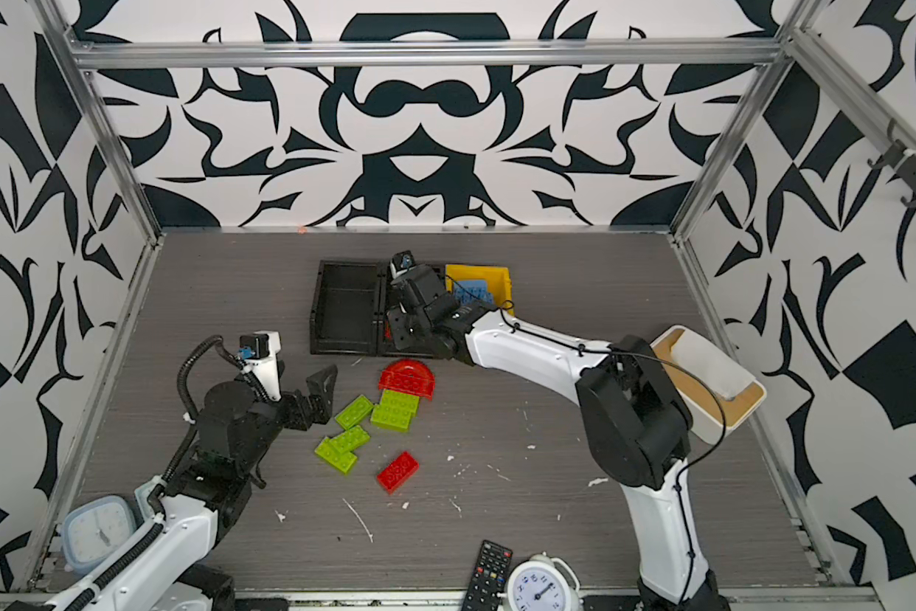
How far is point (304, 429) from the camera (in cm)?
76.1
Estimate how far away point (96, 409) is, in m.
1.02
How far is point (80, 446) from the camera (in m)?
0.97
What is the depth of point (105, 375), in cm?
105.9
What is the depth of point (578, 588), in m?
0.79
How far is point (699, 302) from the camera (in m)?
1.18
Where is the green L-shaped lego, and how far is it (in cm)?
(340, 450), 89.2 cm
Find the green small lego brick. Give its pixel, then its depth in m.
(357, 409), 0.961 m
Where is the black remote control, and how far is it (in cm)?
(490, 571), 79.2 cm
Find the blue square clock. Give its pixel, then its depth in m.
(91, 529), 0.809 m
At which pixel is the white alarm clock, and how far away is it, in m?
(541, 597), 0.759 m
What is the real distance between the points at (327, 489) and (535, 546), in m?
0.33
